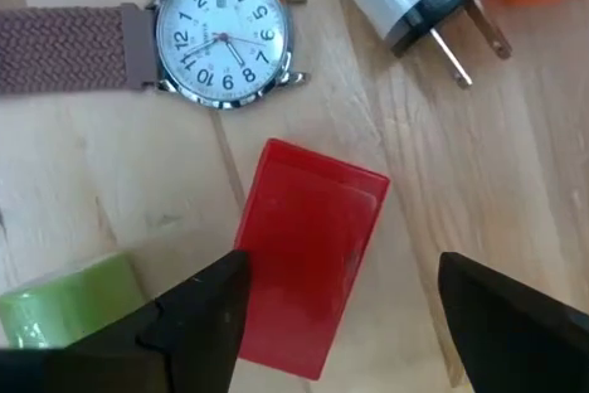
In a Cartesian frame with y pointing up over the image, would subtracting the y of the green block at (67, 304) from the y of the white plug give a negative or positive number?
Positive.

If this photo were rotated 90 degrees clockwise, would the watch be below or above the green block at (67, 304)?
Below.

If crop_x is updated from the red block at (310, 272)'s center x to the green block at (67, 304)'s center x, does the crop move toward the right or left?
Left.

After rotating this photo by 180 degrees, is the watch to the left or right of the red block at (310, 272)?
Right.

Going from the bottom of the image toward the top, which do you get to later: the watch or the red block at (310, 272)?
The watch.

